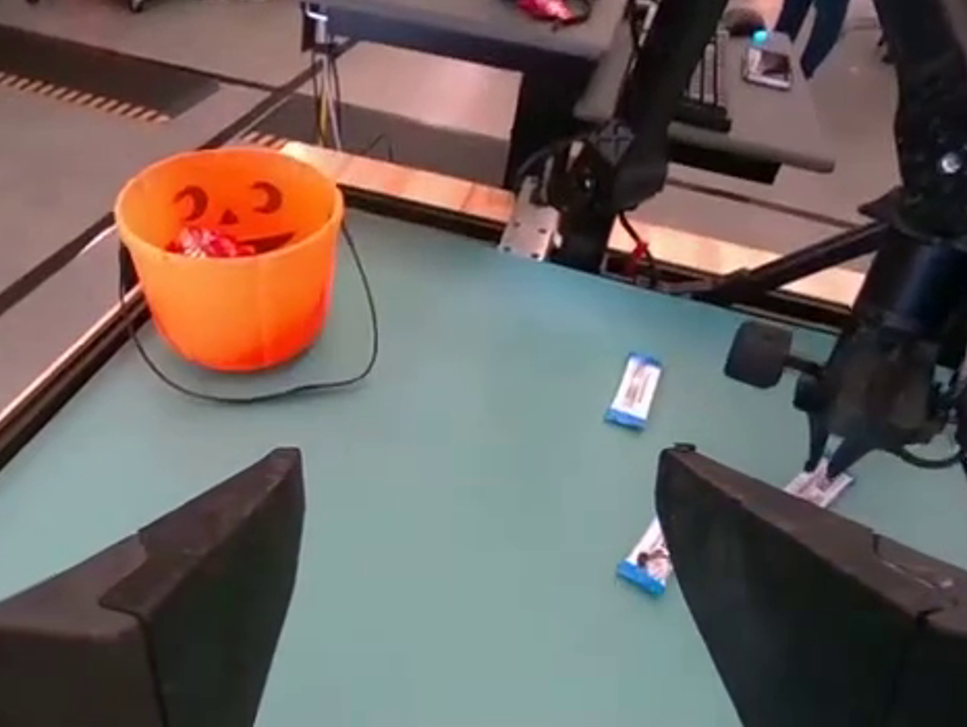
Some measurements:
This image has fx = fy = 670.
<question>the orange pumpkin bucket how wide
A. 79 millimeters B. 152 millimeters C. 41 millimeters</question>
<answer>B</answer>
<question>Camera distance of the orange pumpkin bucket?
A. 793 millimeters B. 1220 millimeters C. 516 millimeters</question>
<answer>C</answer>
